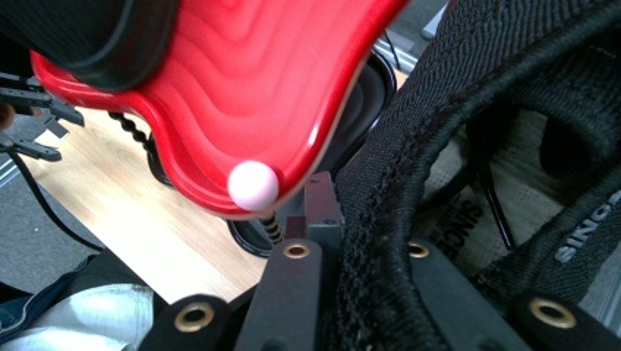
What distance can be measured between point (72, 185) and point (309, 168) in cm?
54.8

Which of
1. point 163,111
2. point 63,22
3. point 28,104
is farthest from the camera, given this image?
point 28,104

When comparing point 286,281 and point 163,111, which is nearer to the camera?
point 286,281

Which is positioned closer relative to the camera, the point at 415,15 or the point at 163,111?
the point at 163,111

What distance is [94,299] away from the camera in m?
0.552

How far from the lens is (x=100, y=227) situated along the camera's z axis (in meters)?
0.536

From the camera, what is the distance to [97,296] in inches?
21.84

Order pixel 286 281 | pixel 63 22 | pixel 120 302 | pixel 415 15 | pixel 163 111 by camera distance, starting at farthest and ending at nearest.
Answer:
pixel 415 15 → pixel 120 302 → pixel 163 111 → pixel 63 22 → pixel 286 281

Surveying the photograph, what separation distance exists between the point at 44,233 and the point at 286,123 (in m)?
1.379

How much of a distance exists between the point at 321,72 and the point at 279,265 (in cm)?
17.9

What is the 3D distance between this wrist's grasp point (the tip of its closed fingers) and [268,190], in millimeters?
96

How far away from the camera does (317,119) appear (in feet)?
0.726

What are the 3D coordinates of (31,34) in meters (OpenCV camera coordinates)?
(-0.168, -0.085, 0.191)

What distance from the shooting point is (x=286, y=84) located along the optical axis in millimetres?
230

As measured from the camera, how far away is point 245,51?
0.775ft

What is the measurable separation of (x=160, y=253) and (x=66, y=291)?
0.753 ft

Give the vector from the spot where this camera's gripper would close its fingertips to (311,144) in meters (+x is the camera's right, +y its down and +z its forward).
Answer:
(-0.008, -0.028, 0.108)

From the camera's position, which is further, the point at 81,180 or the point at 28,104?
the point at 81,180

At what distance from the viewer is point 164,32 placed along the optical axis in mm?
238

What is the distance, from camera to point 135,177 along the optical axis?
57.0 centimetres

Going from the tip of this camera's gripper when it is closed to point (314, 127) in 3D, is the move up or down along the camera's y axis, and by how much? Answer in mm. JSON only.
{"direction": "up", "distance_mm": 39}

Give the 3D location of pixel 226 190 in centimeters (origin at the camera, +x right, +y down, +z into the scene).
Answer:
(-6.0, 1.1, 22.8)

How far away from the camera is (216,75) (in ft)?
0.792

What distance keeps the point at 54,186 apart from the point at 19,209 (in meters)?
0.929

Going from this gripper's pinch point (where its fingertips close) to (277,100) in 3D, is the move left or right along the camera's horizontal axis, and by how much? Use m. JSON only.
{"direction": "left", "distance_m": 0.032}

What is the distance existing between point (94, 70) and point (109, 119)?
467mm

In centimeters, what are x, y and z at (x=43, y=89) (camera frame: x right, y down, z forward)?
(-34.1, -10.9, 40.4)
